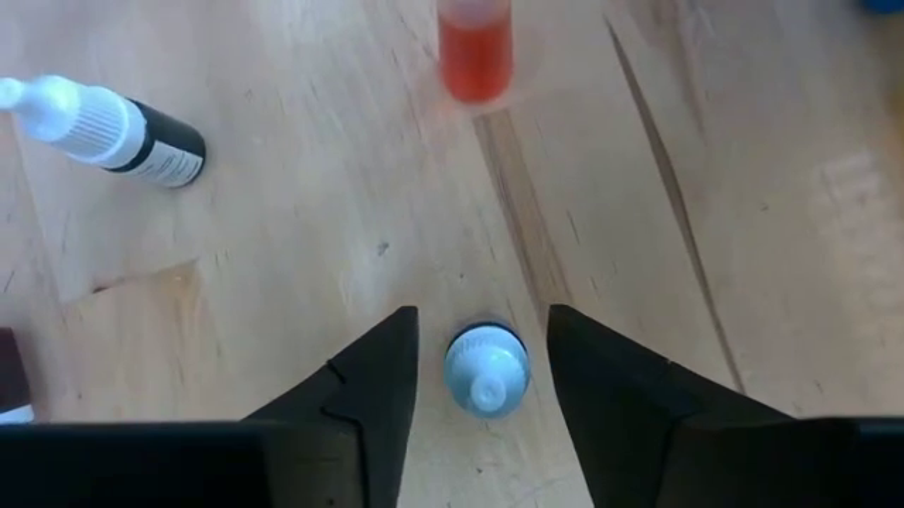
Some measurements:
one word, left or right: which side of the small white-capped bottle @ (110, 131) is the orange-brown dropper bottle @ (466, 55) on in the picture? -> right
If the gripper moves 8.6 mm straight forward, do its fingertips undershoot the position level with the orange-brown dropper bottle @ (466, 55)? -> yep
